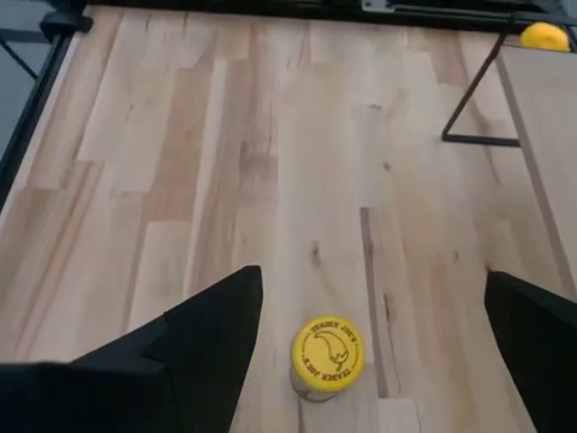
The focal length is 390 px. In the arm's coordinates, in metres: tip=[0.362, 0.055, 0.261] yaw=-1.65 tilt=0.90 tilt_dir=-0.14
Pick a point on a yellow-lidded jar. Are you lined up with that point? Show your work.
Yellow-lidded jar: pixel (328, 347)
Going straight down, the gripper lands at: (335, 377)
Offset right in the image ~ -0.004 m
Offset up in the image ~ 0.019 m
Image right, in the arm's axes = (cos(yaw), sin(yaw)) = (cos(-1.65), sin(-1.65)) = (-0.079, -0.997)
Image up, in the arm's axes = (-sin(yaw), cos(yaw)) = (0.997, -0.079)
Move = offset right * image right + offset up * image up = -0.004 * (-0.079, -0.997) + 0.019 * (0.997, -0.079) = (0.019, 0.002) m
Goal = tip + move = (0.362, 0.055) + (0.019, 0.002) = (0.381, 0.057) m
Distance to move = sqrt(0.019**2 + 0.002**2) = 0.019 m
Lined up (within 0.02 m)? 0.019 < 0.02, so yes
